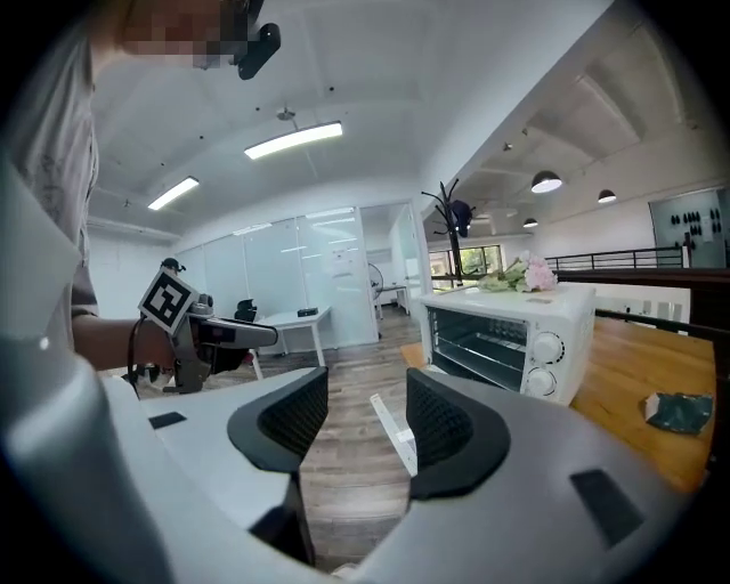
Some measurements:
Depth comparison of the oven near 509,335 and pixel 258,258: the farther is pixel 258,258.
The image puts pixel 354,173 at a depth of 2.81 meters.
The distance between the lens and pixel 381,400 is 0.45 meters.
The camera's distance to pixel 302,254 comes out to 2.86 meters.
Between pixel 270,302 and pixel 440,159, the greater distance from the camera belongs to pixel 270,302.
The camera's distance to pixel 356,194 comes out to 2.84 meters.
